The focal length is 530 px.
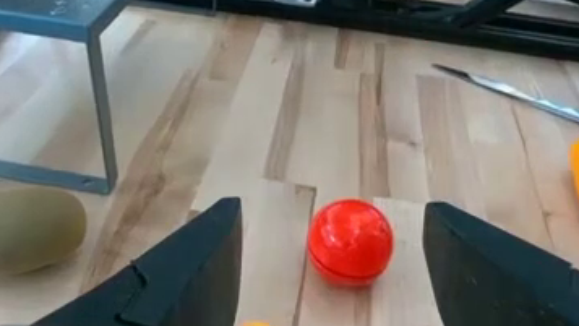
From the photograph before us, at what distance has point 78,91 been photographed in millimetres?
474

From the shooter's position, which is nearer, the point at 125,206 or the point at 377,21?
the point at 125,206

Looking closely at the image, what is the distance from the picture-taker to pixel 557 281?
0.236 feet

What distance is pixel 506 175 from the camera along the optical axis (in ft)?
1.44

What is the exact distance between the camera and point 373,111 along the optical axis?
0.49 metres

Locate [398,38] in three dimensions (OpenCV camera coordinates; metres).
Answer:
(0.128, -0.147, 0.611)

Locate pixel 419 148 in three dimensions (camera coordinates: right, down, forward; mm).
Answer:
(113, -13, 458)

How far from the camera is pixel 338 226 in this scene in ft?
1.07

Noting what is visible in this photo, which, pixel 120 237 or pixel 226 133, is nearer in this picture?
pixel 120 237

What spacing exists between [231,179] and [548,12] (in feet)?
1.77

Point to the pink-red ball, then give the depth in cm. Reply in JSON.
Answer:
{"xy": [349, 239], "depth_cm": 32.1}

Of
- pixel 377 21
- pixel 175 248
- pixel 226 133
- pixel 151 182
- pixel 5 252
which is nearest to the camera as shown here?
pixel 175 248

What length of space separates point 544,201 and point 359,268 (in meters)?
0.19

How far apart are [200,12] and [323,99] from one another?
21.7cm

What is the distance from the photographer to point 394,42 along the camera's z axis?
599 millimetres

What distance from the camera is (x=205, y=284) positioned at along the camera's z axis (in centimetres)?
7.7

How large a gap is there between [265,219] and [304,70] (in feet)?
0.69

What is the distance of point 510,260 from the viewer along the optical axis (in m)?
0.08
